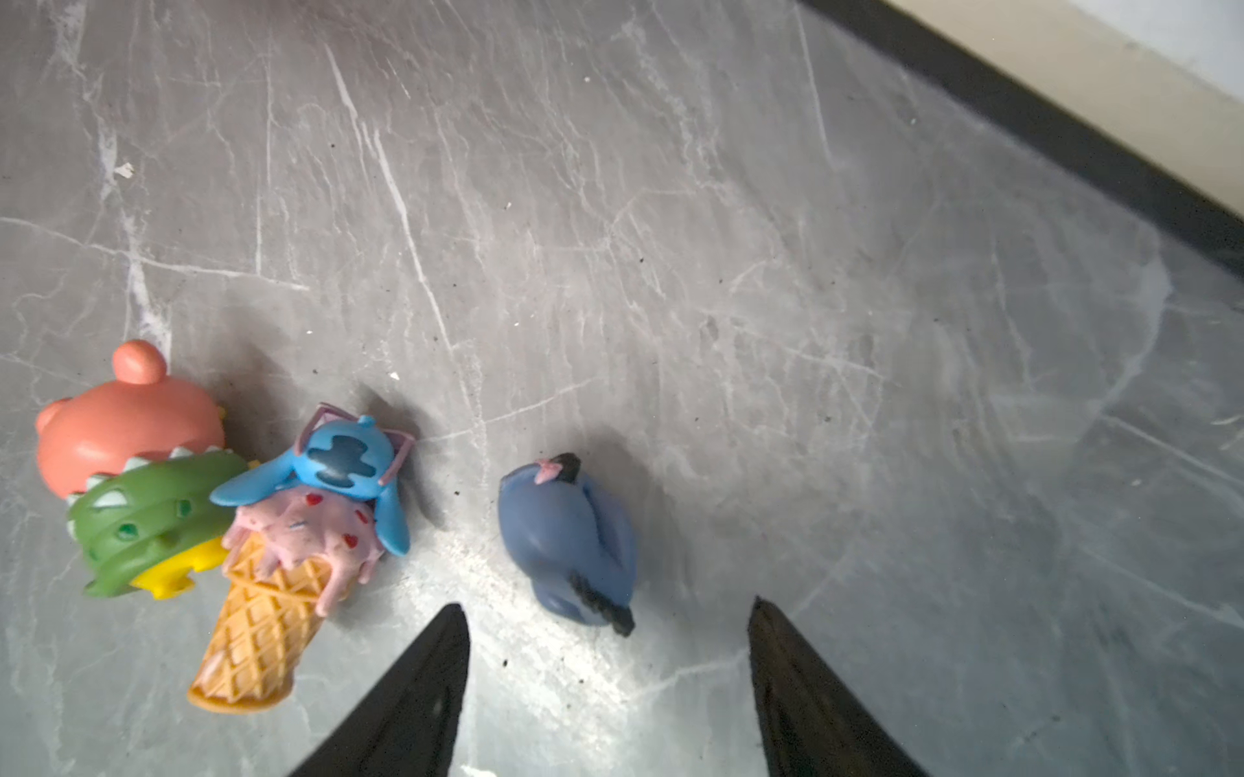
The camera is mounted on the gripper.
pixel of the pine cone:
no pine cone visible
cone (x, y):
316,518
